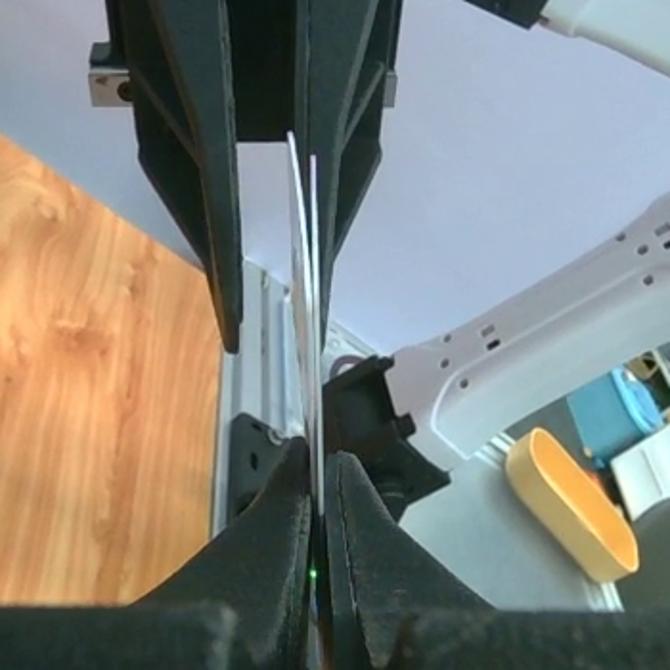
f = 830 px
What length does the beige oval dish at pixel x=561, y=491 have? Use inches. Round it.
8in
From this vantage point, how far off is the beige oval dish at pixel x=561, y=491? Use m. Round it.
0.91m
